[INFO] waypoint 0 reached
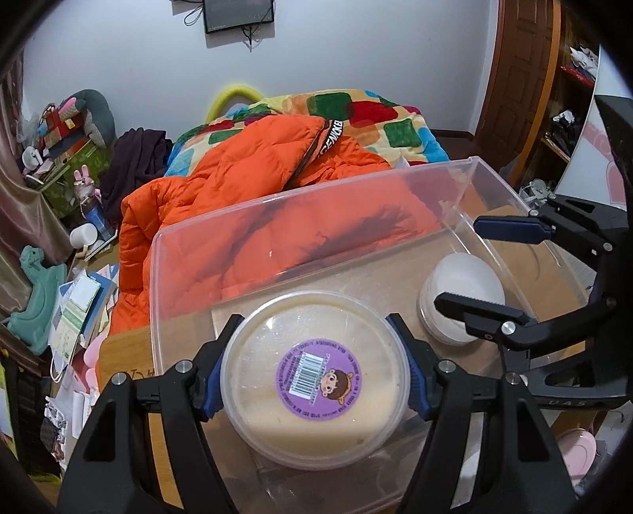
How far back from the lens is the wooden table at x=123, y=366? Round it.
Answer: 14 centimetres
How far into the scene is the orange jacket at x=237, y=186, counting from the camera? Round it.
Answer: 23 centimetres
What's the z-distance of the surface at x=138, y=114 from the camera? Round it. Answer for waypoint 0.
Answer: 106 centimetres
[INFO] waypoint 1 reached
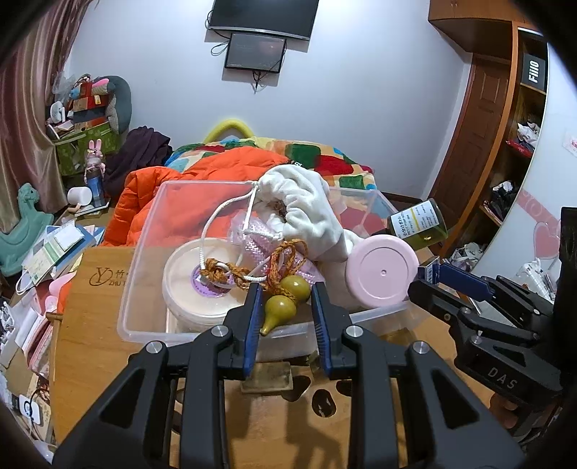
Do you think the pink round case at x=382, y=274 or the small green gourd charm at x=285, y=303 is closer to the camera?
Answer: the small green gourd charm
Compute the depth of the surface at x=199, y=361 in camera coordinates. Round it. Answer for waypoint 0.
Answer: 7 centimetres
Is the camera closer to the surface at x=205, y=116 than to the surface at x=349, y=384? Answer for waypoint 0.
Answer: no
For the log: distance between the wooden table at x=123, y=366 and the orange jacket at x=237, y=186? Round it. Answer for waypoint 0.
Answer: 20 centimetres
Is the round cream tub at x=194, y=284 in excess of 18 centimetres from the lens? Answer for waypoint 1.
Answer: no
